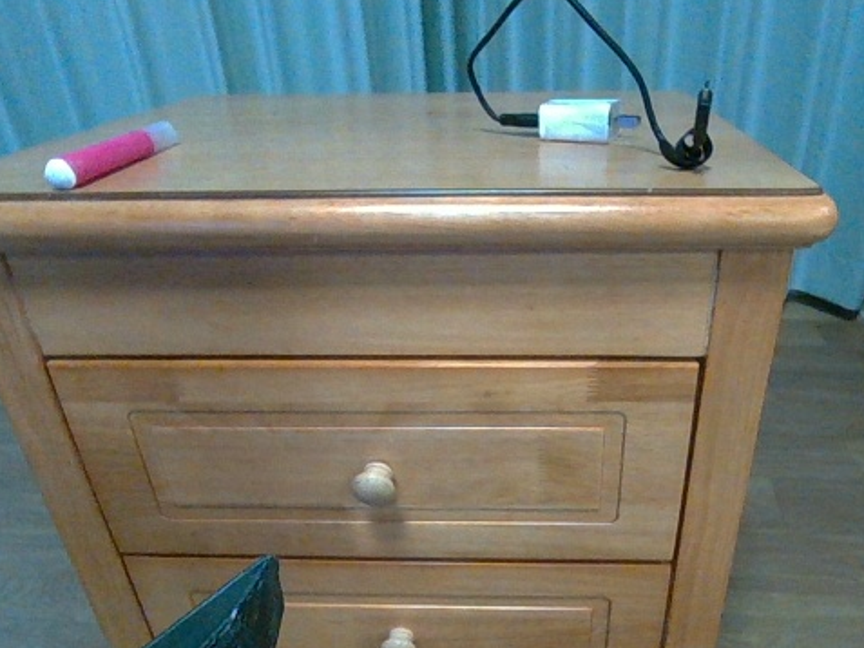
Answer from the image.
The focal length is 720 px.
Q1. What advance is still needed to bring the fingertips level with the round knob at (374, 484) in centimeters? Reply in plain English.
A1. Counting only the direction the gripper points, the round knob at (374, 484) is ahead of the jaw tips by 26.5 cm.

Q2. Tell me the sideways offset of the round knob at (374, 484) relative to the end effector. Answer in centimeters. Reply in plain English.
A2. The side-to-side move that centers the gripper on the round knob at (374, 484) is 8.5 cm left.

